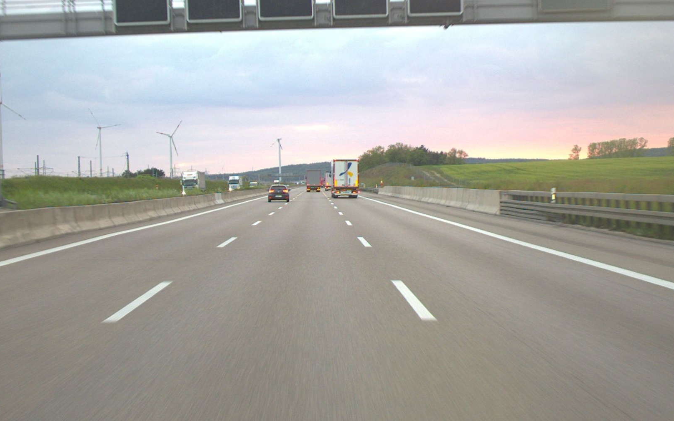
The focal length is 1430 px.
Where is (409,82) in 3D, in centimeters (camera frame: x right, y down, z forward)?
(183, -322, 3624)

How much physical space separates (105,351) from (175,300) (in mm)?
6386

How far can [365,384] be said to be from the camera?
11.6 metres

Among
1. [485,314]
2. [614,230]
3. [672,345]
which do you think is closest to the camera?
[672,345]

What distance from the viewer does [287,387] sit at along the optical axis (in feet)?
37.4

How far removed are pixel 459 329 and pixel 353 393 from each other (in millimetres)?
5082

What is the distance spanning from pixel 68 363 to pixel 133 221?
40157mm

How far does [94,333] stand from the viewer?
15528 millimetres

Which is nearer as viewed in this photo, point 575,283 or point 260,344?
point 260,344

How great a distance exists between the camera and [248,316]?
17.8 meters

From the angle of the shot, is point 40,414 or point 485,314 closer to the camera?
point 40,414

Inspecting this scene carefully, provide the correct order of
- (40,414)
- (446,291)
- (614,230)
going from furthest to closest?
(614,230)
(446,291)
(40,414)

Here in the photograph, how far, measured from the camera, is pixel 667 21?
3651cm

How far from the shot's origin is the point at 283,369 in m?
12.7

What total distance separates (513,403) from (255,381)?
7.65 feet

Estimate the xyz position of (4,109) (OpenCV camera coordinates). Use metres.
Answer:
(-8.49, -2.56, 36.45)

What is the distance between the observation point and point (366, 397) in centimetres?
1094

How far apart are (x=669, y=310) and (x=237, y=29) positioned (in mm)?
19880

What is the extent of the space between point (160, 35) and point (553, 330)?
22.1 m

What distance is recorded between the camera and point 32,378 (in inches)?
471

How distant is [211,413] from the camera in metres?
10.1

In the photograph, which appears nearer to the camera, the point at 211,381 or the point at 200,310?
the point at 211,381

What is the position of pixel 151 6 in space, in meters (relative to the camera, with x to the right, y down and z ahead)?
(-4.67, -5.10, 36.04)
